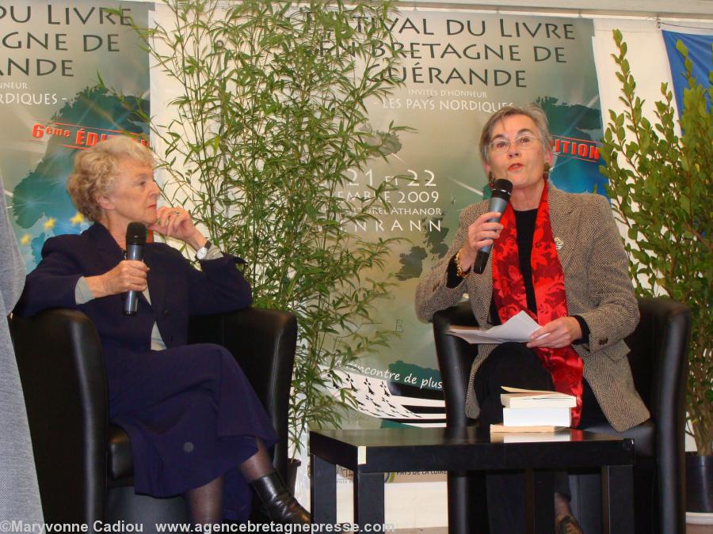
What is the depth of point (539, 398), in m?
1.933
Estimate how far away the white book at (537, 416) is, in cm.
194.1
